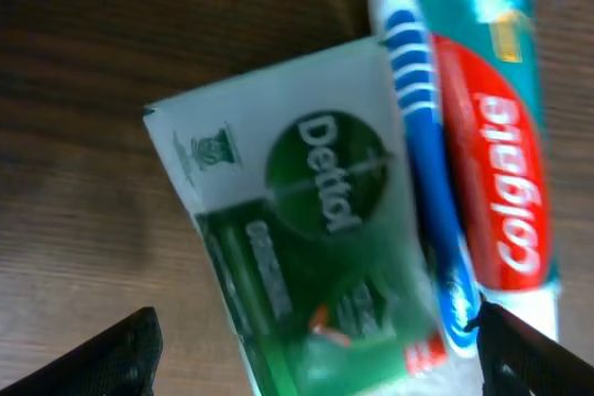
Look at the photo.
Query: To turn away from the Colgate toothpaste tube @ (481, 28), should the wrist camera pan left or right?
Result: left
Query: Which side border of the image, right or left, has less space between it and the blue toothbrush @ (398, 20)?
Result: right
Query: Which should a helper touch first if told to work through the objects from right to left in this photo, the blue toothbrush @ (398, 20) or the green Dettol soap pack @ (278, 141)?
Result: the blue toothbrush
Query: A curtain is lowered over the photo from its top edge. Which of the green Dettol soap pack @ (278, 141) or the Colgate toothpaste tube @ (481, 28) gets covered first?
Result: the Colgate toothpaste tube
